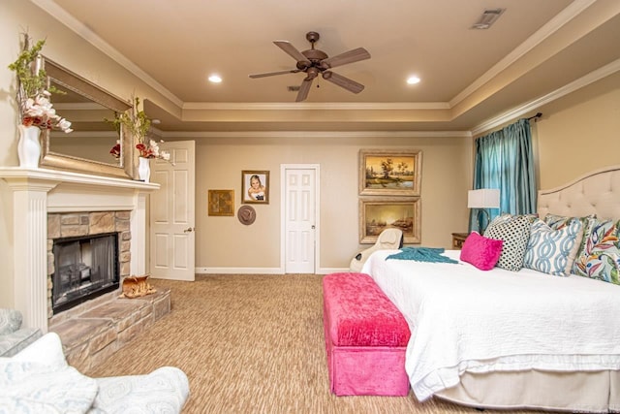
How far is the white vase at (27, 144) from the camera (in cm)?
207.0
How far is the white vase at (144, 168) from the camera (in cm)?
332.4
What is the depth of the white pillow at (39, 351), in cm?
95.9
